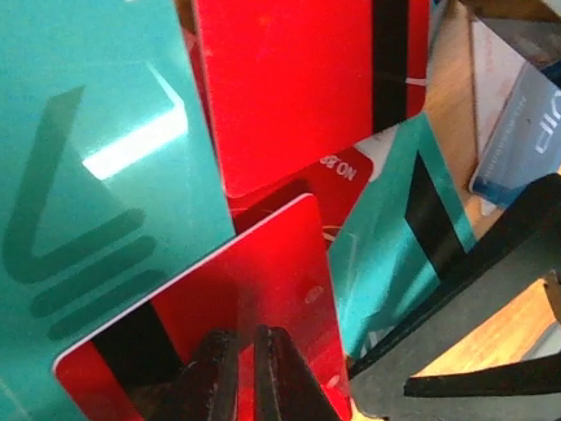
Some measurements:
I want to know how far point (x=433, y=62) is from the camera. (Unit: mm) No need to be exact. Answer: Depth: 115 millimeters.
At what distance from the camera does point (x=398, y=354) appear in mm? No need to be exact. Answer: Looks like 138 millimeters.
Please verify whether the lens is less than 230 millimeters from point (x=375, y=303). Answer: Yes
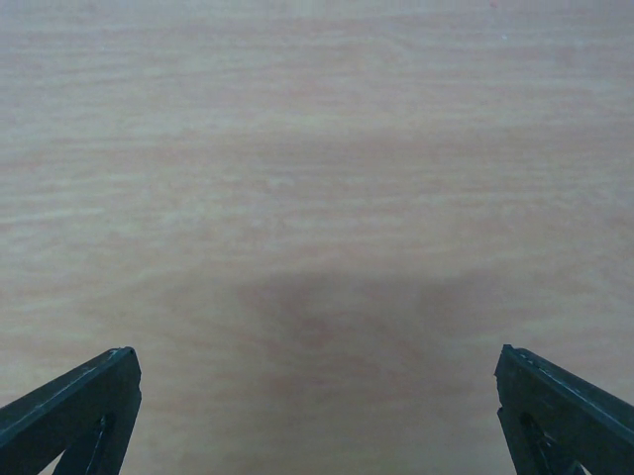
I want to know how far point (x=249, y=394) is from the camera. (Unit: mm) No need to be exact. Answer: Depth: 147 millimeters.
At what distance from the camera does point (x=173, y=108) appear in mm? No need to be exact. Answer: Looks like 229 millimeters.
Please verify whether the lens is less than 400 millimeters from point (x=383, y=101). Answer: Yes
